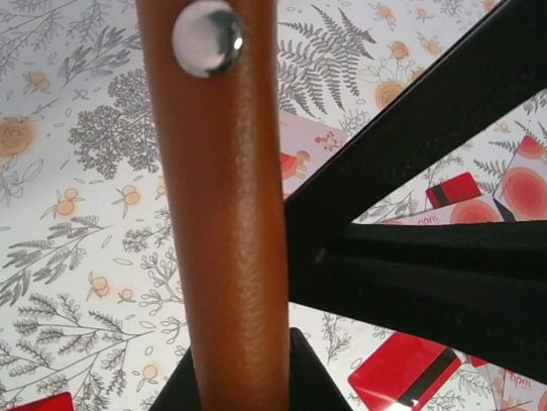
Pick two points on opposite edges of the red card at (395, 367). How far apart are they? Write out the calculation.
Actual size ≈ 5.4 cm
Endpoints: (377, 349), (428, 400)
Size in pixels = √((428 - 377)² + (400 - 349)²) = 72 px
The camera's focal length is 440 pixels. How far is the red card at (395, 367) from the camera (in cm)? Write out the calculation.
Depth = focal length · actual size / size in pixels = 440 · 5.4 / 72 = 33.0 cm
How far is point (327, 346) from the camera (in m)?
0.33
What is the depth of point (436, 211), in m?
0.38
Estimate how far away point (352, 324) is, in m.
0.34
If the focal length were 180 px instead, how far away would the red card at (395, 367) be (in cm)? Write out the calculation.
Depth = focal length · actual size / size in pixels = 180 · 5.4 / 72 = 13.5 cm
